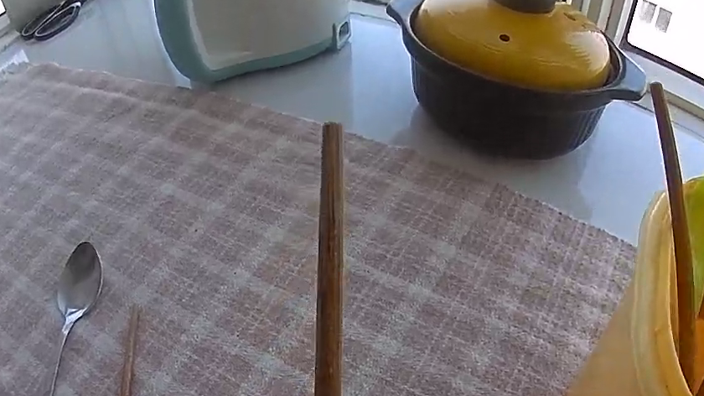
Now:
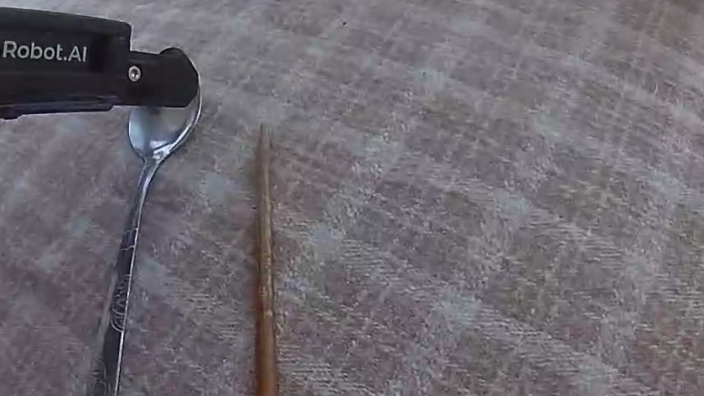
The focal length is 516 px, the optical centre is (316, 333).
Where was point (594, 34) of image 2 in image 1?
[366, 233]
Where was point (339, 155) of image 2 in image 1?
[175, 328]
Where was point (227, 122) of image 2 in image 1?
[116, 298]
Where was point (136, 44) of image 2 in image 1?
[68, 227]
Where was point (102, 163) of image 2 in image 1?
[40, 315]
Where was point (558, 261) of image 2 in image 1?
out of view
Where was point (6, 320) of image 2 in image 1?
out of view
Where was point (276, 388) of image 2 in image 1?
out of view
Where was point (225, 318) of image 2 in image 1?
out of view
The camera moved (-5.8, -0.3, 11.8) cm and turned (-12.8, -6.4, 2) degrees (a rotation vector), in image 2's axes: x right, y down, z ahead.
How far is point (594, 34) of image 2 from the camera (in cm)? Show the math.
Match in image 1: (366, 233)
Lens distortion: too large to triangulate
Estimated depth ≈ 17.1 cm
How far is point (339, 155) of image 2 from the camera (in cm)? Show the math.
Match in image 1: (175, 328)
Lens distortion: too large to triangulate
Estimated depth ≈ 17.6 cm
